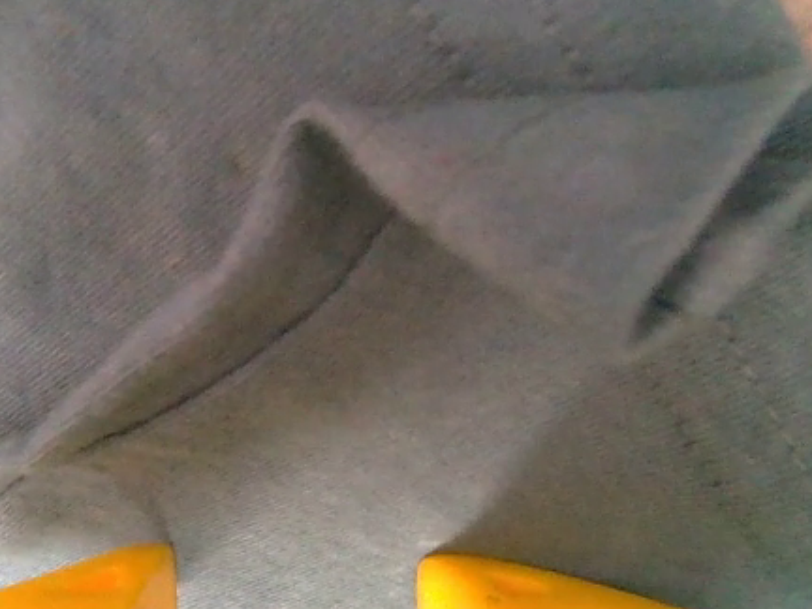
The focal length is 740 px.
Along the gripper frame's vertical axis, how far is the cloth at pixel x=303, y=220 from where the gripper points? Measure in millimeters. I'd say 50 mm up.
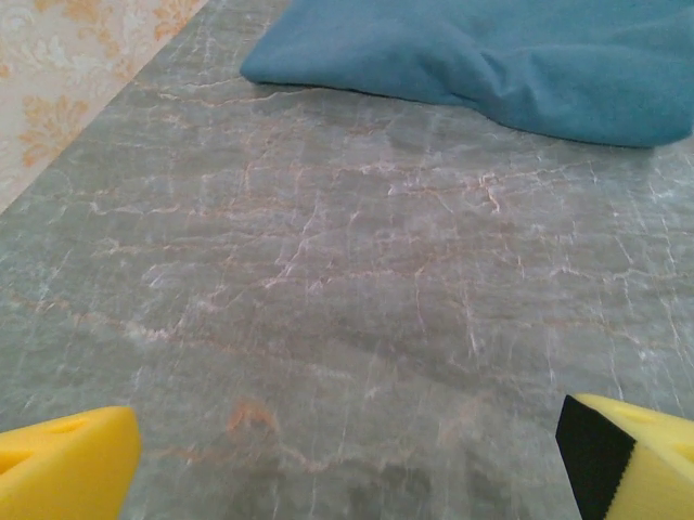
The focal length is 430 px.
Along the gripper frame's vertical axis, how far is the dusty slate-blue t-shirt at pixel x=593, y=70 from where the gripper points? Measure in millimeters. I'd say 67 mm up.
